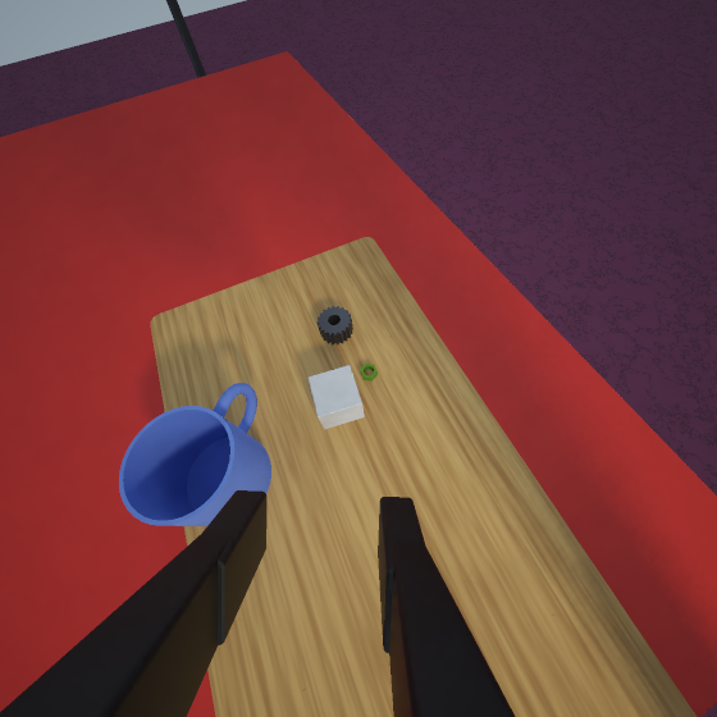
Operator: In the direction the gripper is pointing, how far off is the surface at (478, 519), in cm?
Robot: 18.0 cm
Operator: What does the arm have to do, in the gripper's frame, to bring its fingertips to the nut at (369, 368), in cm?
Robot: 1.7 cm to the right, 1.5 cm up, 25.8 cm forward
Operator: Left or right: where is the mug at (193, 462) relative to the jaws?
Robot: left
